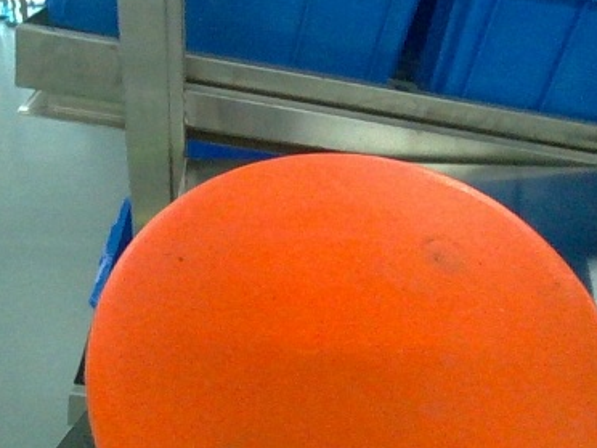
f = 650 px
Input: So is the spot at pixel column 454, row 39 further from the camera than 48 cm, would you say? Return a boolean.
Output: True
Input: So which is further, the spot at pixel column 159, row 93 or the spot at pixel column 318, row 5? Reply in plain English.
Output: Of the spot at pixel column 159, row 93 and the spot at pixel column 318, row 5, the one with the larger depth is the spot at pixel column 318, row 5.
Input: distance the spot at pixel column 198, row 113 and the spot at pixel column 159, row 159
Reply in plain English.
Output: As the crow flies, the spot at pixel column 198, row 113 to the spot at pixel column 159, row 159 is 6.8 cm.
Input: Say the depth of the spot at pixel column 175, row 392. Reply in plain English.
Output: The spot at pixel column 175, row 392 is at a depth of 6.2 cm.
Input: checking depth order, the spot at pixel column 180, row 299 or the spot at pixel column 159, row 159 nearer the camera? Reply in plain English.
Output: Depth-wise, of the spot at pixel column 180, row 299 and the spot at pixel column 159, row 159, the nearer is the spot at pixel column 180, row 299.
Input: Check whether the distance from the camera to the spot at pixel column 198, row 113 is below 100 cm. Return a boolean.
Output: True
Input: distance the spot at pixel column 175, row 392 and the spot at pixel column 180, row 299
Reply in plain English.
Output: A straight line from the spot at pixel column 175, row 392 to the spot at pixel column 180, row 299 would be 0.9 cm long.
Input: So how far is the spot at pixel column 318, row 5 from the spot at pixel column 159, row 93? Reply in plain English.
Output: As the crow flies, the spot at pixel column 318, row 5 to the spot at pixel column 159, row 93 is 24.3 cm.
